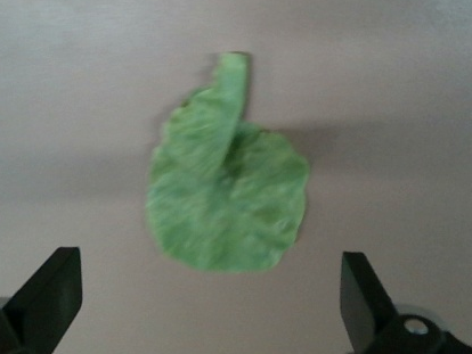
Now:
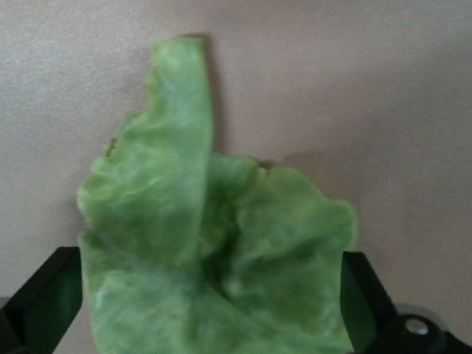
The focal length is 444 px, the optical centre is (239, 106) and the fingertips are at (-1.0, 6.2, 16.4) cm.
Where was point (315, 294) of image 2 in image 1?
[277, 209]
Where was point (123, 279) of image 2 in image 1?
[171, 179]
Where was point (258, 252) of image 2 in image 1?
[251, 177]
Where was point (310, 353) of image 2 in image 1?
[267, 243]
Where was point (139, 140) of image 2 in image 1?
[203, 103]
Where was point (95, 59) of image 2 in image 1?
[185, 53]
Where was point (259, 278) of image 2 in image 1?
[248, 192]
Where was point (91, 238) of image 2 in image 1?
[161, 150]
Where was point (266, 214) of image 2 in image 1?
[260, 157]
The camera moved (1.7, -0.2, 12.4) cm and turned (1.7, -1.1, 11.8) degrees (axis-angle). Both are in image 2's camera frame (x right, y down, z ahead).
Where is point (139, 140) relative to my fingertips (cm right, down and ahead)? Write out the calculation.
Match in image 1: (203, 103)
Lens distortion: small
Without the rotation = (203, 103) rotated by (-1.7, 1.1, -11.8) degrees = (213, 123)
Shift in x = 213 - 139 = 74 px
Pixels from centre = 213 - 239 = -26 px
Depth = (focal length * move right - pixels from centre * move ahead) / shift = (444 * 1.7 - (-26) * 12.4) / 74 = (754.8 - (-322.4)) / 74 = 1077.2 / 74 = 14.6 cm
Right of the camera = (x - centre x) * depth / focal length = (139 - 239) * 14.6 / 444 = -3.3 cm
Down from the camera = (y - centre y) * depth / focal length = (140 - 106) * 14.6 / 444 = 1.1 cm
From the fingertips = (right, down, depth) - fingertips = (-3.3, 1.1, 14.6) - (-1.0, 6.2, 16.4) = (-2.3, -5.1, -1.8) cm
Between the fingers? no
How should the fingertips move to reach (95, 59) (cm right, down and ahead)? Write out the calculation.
Match in image 1: (185, 53)
Lens distortion: small
Without the rotation = (185, 53) rotated by (-1.7, 1.1, -11.8) degrees = (185, 78)
Shift in x = 185 - 95 = 90 px
Pixels from centre = 185 - 239 = -54 px
Depth = (focal length * move right - pixels from centre * move ahead) / shift = (444 * 1.7 - (-54) * 12.4) / 90 = (754.8 - (-669.6)) / 90 = 1424.4 / 90 = 15.8 cm
Right of the camera = (x - centre x) * depth / focal length = (95 - 239) * 15.8 / 444 = -5.1 cm
Down from the camera = (y - centre y) * depth / focal length = (59 - 106) * 15.8 / 444 = -1.7 cm
From the fingertips = (right, down, depth) - fingertips = (-5.1, -1.7, 15.8) - (-1.0, 6.2, 16.4) = (-4.1, -7.9, -0.6) cm
Between the fingers? no
